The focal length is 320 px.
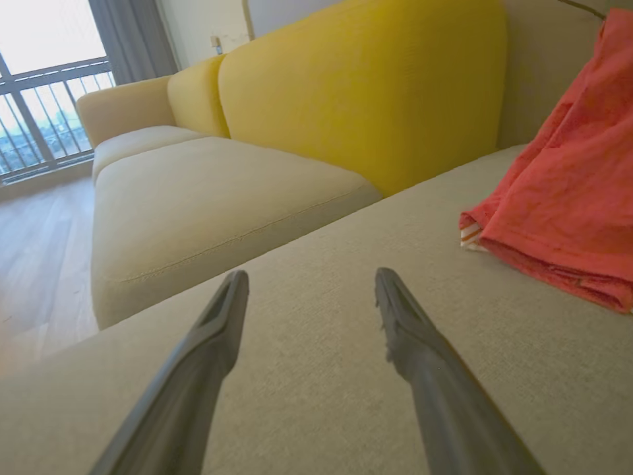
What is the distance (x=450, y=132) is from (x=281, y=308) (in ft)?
1.89

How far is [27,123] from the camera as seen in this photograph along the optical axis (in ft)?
9.05

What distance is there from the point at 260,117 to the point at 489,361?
109.8cm

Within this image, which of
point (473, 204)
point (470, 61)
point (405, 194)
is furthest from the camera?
point (470, 61)

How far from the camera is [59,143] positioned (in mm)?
2951

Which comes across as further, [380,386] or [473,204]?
[473,204]

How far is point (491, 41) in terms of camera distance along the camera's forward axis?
0.65m

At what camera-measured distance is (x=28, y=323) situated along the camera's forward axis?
101.0 cm

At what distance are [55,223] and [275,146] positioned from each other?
1610 millimetres

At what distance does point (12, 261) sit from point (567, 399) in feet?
6.71

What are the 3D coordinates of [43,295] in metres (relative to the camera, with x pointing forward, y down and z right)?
(1.140, 0.214, -1.006)

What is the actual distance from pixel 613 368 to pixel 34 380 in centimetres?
44.1

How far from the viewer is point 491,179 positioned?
0.44 metres

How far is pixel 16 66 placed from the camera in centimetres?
261.5

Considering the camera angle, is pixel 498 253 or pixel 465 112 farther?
pixel 465 112

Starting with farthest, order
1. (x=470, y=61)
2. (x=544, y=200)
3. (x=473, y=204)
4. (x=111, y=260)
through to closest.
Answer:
(x=470, y=61) > (x=111, y=260) > (x=473, y=204) > (x=544, y=200)

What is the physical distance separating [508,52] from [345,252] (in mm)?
664

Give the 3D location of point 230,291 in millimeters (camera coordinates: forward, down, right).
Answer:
(91, 15, -24)

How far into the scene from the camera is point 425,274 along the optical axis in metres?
0.29

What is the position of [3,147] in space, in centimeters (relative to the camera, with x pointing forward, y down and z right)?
(272.2, -81.7, -284.6)

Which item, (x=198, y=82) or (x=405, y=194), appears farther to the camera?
(x=198, y=82)

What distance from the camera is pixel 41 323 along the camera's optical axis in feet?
3.27

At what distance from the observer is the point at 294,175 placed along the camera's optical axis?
2.292 feet
